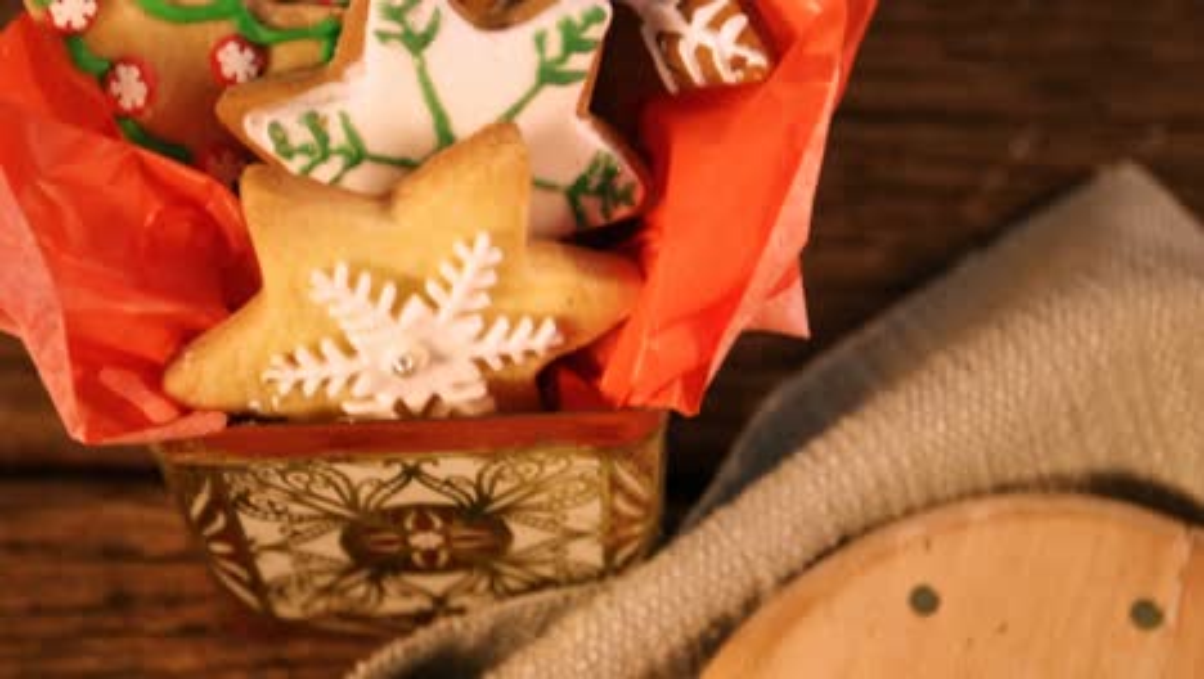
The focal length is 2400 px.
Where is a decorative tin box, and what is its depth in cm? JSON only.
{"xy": [420, 510], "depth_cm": 48.5}
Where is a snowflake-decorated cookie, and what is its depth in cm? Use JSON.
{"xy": [402, 299], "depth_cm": 44.7}
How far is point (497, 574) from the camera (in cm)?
51.6
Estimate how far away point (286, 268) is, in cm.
44.2
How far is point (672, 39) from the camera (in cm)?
46.0
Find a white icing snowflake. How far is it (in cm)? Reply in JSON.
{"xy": [412, 343], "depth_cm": 44.9}
